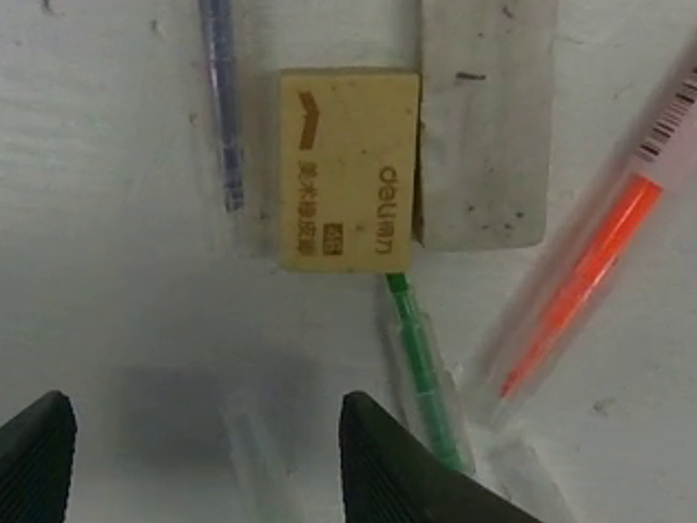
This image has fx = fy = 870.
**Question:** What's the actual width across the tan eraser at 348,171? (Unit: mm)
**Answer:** 22 mm

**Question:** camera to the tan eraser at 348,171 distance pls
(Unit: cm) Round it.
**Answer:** 14 cm

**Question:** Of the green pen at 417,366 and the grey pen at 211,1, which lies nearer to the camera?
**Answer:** The grey pen

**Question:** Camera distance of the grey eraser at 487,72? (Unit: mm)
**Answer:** 132 mm

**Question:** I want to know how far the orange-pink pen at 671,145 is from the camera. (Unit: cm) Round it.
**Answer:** 14 cm

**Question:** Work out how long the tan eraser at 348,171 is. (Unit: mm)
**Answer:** 32 mm

